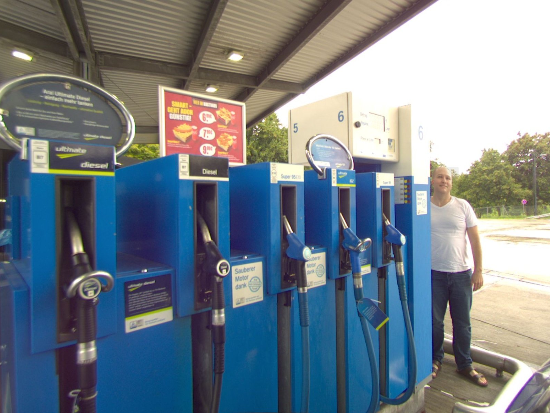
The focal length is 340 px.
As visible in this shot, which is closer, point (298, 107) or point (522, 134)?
point (298, 107)

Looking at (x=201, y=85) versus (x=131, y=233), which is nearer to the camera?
(x=201, y=85)

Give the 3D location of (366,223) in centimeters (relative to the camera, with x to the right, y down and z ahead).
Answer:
(723, 126, 2698)

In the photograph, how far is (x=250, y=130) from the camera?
167 centimetres

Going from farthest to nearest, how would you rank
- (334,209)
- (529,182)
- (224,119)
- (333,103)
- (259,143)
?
(529,182) → (334,209) → (333,103) → (259,143) → (224,119)

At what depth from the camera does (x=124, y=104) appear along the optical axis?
107 cm

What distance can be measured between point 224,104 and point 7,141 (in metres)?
1.46

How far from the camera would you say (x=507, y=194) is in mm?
49440

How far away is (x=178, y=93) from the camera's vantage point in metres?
1.49

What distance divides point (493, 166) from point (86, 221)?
2283 inches

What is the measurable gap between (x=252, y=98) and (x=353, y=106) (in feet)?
2.03

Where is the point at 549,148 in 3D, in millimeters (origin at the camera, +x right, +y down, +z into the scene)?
(38269, -7754, 47732)

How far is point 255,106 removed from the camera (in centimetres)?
166

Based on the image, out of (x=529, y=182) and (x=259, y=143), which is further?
(x=529, y=182)

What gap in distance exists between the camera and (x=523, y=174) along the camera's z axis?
165 feet

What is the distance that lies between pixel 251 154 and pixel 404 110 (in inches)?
44.5

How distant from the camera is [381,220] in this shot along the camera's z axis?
2.40 meters

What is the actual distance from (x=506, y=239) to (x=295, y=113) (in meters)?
16.2

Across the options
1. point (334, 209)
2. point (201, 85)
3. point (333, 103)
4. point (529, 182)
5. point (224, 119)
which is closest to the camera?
point (201, 85)

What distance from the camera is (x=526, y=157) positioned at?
1943 inches

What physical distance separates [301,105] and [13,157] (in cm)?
170

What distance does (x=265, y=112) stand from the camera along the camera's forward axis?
1.54m

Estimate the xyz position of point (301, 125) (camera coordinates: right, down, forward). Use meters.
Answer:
(0.17, -0.50, 2.18)
